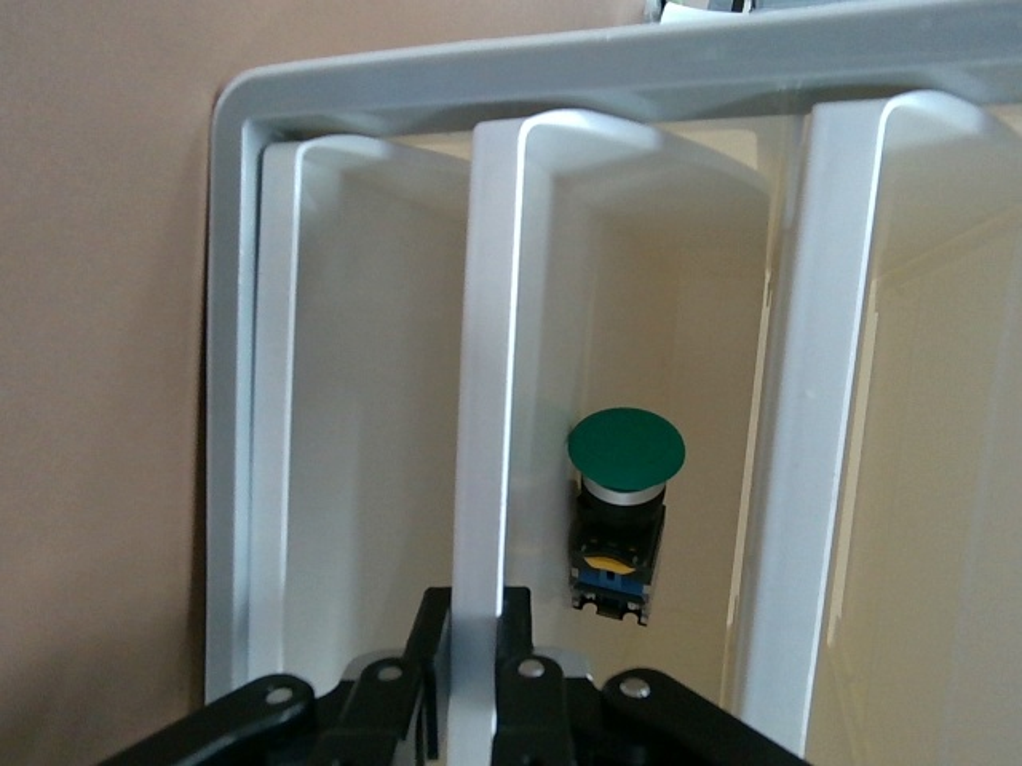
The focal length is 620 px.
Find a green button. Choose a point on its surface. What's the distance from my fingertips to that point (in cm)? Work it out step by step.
Where the fingertips would meet: at (477, 623), depth ≈ 16.4 cm
Green button: at (623, 447), depth ≈ 20.5 cm
Forward = object depth - fingertip depth = 20.5 - 16.4 = 4.1 cm
Right of the fingertips ≈ 4.6 cm
Down from the fingertips ≈ -4.3 cm
Distance = sqrt(forward^2 + right^2 + down^2) = sqrt(4.1^2 + 4.6^2 + (-4.3)^2) = 7.5 cm
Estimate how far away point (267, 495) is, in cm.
16.4
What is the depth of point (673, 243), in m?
0.260
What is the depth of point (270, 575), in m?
0.167
